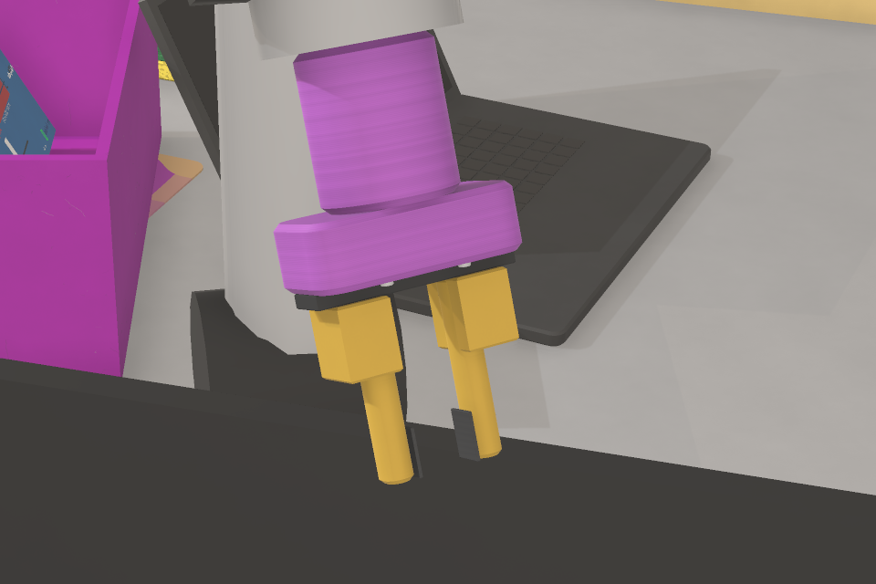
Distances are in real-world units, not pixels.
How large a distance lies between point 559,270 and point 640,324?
8.1 cm

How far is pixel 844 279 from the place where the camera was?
156.6cm

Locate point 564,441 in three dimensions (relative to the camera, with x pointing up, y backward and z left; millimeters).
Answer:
(-98, -1365, -83)

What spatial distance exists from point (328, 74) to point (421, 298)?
2.390ft

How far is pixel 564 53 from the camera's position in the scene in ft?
6.355

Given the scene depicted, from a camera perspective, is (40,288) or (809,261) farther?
(809,261)

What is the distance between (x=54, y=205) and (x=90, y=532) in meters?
0.286

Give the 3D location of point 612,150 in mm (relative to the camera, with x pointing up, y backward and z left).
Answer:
(118, -1728, -146)

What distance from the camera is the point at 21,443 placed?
111.5cm

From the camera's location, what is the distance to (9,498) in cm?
113.5

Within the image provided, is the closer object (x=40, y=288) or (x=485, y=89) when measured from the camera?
(x=40, y=288)

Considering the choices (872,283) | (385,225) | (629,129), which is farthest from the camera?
(629,129)

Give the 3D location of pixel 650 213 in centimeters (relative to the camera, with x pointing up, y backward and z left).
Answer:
(6.2, -162.9, -16.7)

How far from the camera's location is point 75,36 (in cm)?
170.2

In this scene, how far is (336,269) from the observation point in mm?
775

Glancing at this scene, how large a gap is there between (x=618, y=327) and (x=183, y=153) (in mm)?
438

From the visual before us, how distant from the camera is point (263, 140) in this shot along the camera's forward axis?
111.8 centimetres

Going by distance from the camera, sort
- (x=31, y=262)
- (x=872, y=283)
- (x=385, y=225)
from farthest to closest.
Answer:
(x=872, y=283) → (x=31, y=262) → (x=385, y=225)

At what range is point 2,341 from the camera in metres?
1.389

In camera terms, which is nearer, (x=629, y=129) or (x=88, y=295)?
(x=88, y=295)

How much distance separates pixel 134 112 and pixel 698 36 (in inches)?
26.36

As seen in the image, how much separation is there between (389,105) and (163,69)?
3.639ft

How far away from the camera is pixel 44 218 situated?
1.345 m
